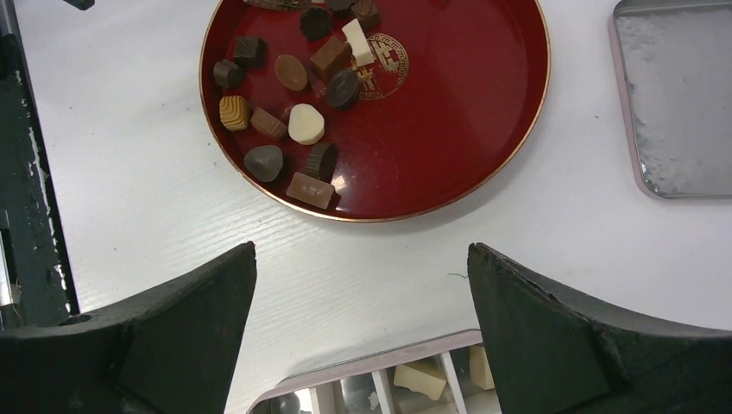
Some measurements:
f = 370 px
Q: Compared with the spot now at the image centre, does the tan ridged square at <232, 103> slip out of the picture later or earlier when the camera turns right?
A: Earlier
Q: To get the tan ridged square at <232, 103> more centred, should the arm rotate the camera a bit left?
A: Yes
